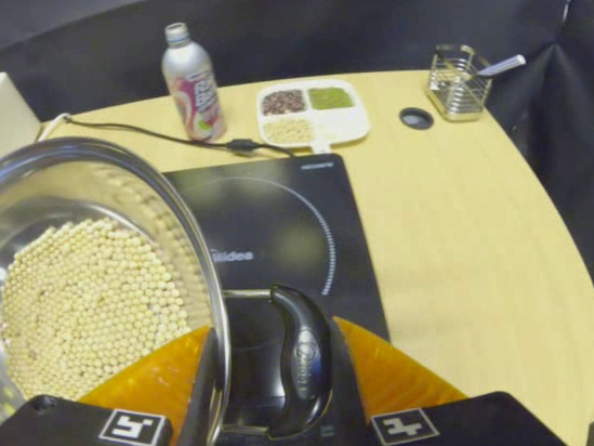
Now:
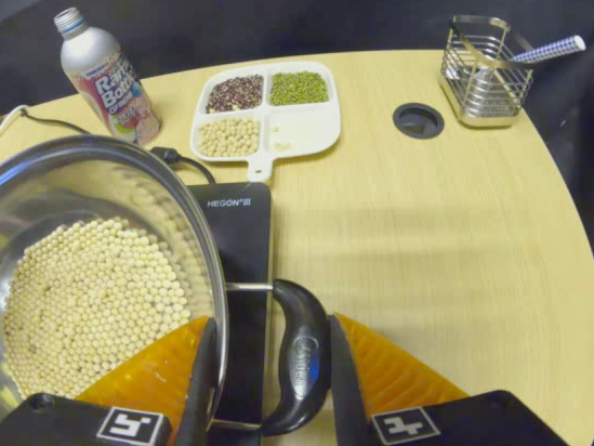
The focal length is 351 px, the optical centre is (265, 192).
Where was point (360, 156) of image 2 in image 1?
[383, 142]
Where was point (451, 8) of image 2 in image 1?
[427, 35]
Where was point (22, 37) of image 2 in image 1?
[63, 50]
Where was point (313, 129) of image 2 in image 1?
[348, 125]
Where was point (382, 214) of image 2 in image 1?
[408, 175]
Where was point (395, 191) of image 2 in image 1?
[413, 161]
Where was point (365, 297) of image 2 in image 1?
[412, 223]
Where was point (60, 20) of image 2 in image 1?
[170, 31]
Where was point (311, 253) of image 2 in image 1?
[370, 201]
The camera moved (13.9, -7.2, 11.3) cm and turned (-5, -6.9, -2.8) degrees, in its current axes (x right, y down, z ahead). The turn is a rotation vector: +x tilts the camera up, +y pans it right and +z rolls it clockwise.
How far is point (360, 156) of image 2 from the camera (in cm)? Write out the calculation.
Match in image 1: (383, 142)
Lens distortion: too large to triangulate
Estimated depth ≈ 32.7 cm
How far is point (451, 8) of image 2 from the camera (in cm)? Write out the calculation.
Match in image 1: (427, 35)
Lens distortion: too large to triangulate
Estimated depth ≈ 43.2 cm
